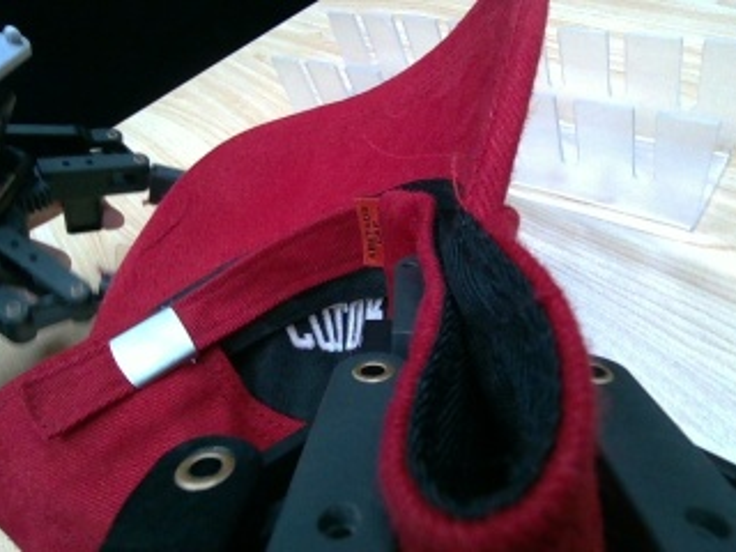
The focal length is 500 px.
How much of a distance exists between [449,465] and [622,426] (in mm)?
24

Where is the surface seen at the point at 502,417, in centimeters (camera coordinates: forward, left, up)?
(7.4, -2.0, -2.1)

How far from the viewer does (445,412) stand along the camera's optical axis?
0.072 metres

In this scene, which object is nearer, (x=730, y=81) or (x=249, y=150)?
(x=249, y=150)

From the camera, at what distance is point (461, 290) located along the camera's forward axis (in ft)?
0.299

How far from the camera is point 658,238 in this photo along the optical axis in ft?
0.815

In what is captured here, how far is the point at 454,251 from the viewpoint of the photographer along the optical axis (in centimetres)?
10.1

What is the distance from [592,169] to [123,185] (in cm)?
24.4

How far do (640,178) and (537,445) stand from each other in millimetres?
230

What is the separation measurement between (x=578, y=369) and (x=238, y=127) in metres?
0.431

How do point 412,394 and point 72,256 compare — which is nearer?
point 412,394

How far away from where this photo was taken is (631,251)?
0.814 feet

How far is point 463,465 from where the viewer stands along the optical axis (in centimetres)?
7.0

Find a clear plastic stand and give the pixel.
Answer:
[617, 104]

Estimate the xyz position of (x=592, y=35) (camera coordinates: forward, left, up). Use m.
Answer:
(0.266, -0.124, 0.133)

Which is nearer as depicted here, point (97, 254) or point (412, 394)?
point (412, 394)

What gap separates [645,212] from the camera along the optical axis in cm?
25.9

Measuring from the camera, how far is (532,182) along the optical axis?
29.7 cm
